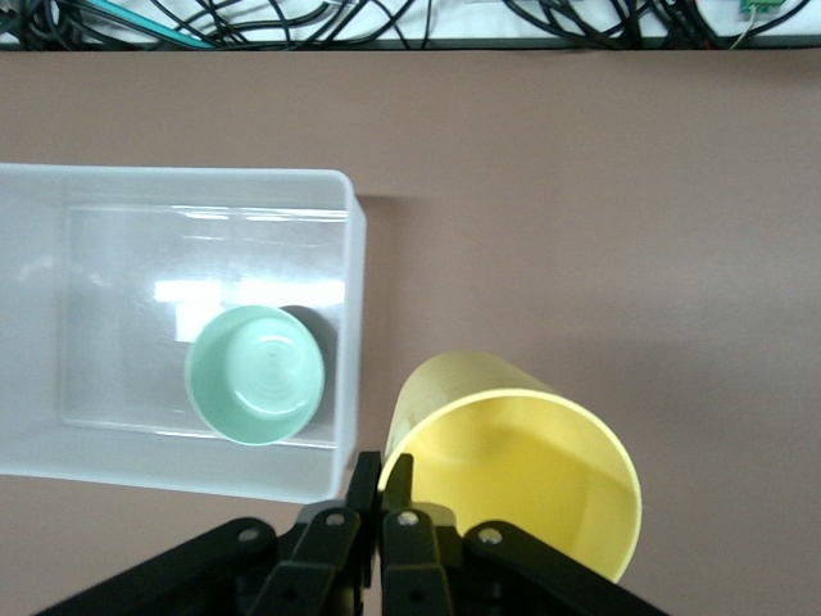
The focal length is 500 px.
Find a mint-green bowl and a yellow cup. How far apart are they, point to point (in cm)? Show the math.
Mint-green bowl: at (254, 368), depth ~ 46.4 cm
Yellow cup: at (503, 448), depth ~ 21.5 cm
Gap across the image ~ 18.8 cm
Depth gap = 46.4 - 21.5 = 24.9 cm
Total distance = sqrt(gap across the image**2 + depth gap**2) = sqrt(18.8**2 + 24.9**2) = 31.2 cm
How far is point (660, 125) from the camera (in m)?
0.422
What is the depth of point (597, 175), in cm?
42.8
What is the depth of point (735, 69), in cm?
41.5
